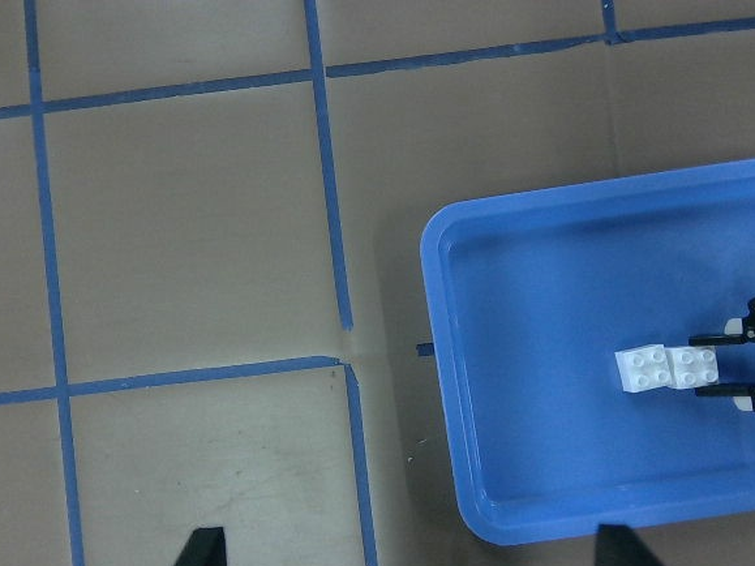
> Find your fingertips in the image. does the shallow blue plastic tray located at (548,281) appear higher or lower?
higher
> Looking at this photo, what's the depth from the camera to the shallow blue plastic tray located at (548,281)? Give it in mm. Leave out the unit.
495
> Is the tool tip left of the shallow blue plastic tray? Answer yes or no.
yes
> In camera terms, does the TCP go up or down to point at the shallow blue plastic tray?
up
